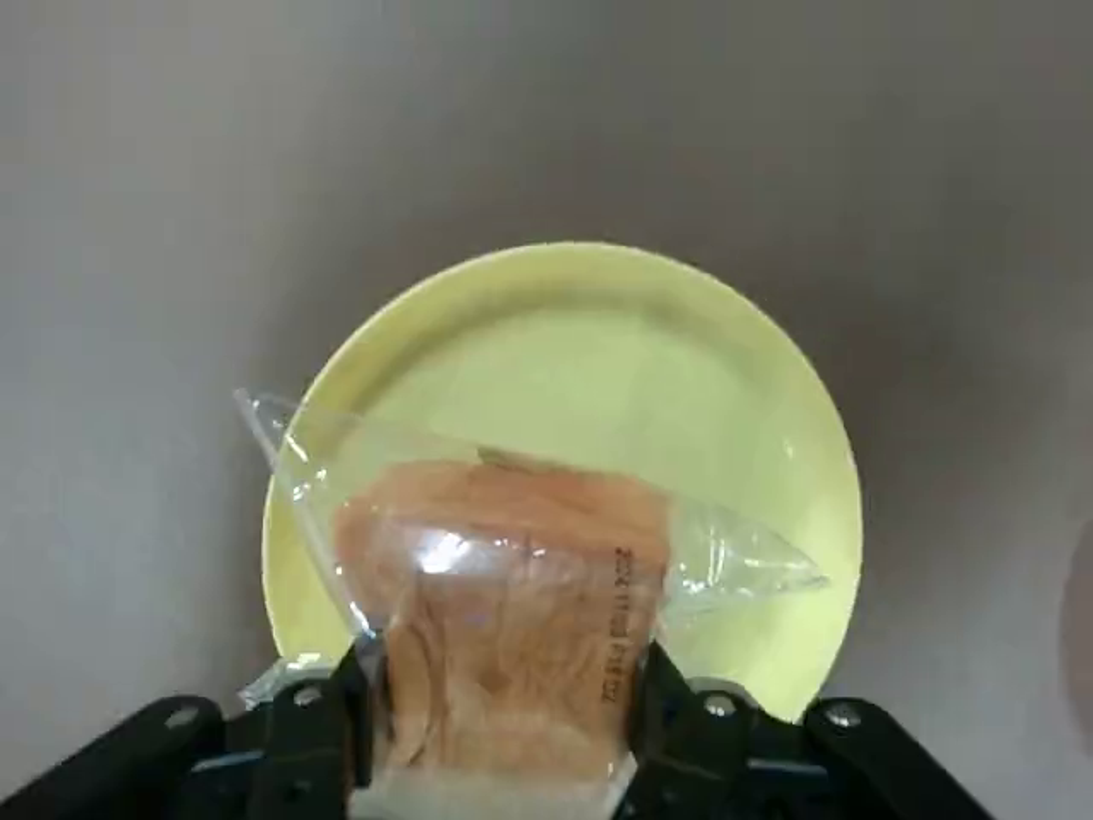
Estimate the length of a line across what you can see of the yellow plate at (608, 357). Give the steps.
Actual size ≈ 16.7 cm
Opposite edges: (428, 280), (856, 586)
Size in the image = √((856 - 428)² + (586 - 280)²) = 526 px
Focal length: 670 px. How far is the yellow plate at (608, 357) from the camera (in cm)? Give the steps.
Distance from the camera = focal length · actual size / size in the image = 670 · 16.7 / 526 = 21.3 cm
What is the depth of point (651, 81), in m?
0.216
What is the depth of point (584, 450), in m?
0.217
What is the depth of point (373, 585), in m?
0.121
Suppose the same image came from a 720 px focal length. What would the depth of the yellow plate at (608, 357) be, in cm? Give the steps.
Distance from the camera = focal length · actual size / size in the image = 720 · 16.7 / 526 = 22.9 cm
